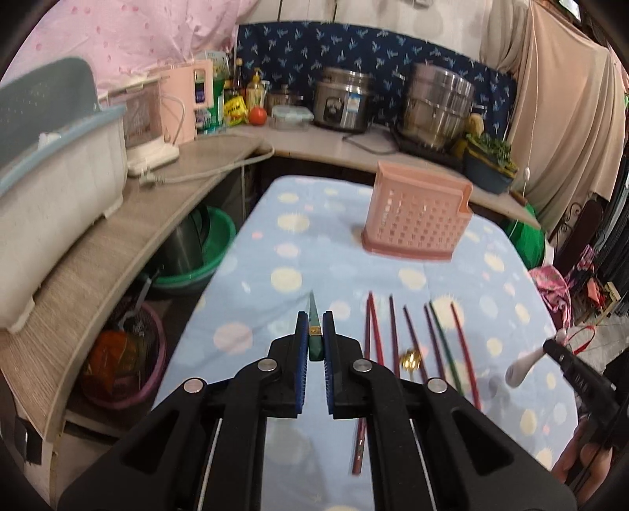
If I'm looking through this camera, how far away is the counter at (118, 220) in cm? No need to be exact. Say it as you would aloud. thirty centimetres
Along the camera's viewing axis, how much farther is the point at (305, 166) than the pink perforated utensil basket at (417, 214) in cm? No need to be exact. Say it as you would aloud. thirty-six centimetres
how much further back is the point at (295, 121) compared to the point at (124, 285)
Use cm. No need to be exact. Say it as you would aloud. fifty-three centimetres
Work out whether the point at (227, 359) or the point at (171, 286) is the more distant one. the point at (171, 286)
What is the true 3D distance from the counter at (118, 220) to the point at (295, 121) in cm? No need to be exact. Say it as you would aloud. sixty-seven centimetres
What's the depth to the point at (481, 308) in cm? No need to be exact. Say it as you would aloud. thirty-four centimetres
